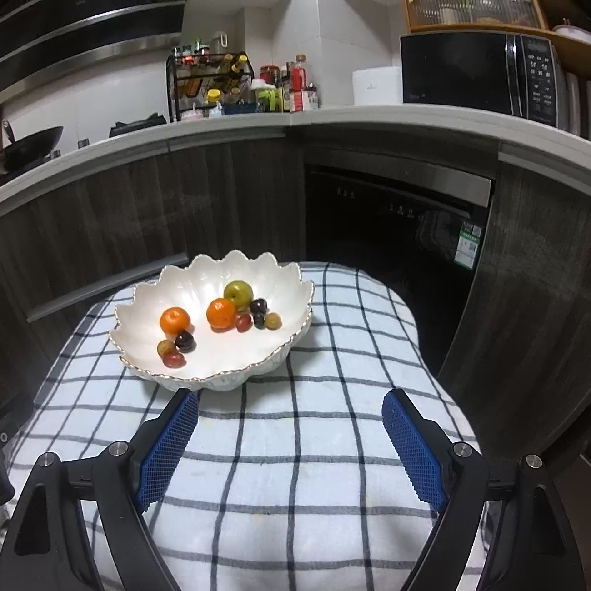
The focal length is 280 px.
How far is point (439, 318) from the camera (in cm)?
55.8
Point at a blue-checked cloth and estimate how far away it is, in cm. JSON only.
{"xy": [309, 409], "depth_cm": 29.0}
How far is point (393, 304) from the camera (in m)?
0.439
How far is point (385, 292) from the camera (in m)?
0.468
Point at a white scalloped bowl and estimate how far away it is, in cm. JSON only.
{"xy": [141, 300], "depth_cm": 39.5}
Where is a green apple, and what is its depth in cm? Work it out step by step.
Location: (237, 292)
Edges: (228, 283), (250, 304)
Apparent size = √((250 − 228)² + (304 − 283)²) = 30 px
Actual size ≈ 4.6 cm
Depth = focal length × actual size / apparent size = 280 × 4.6 / 30 = 42.9 cm
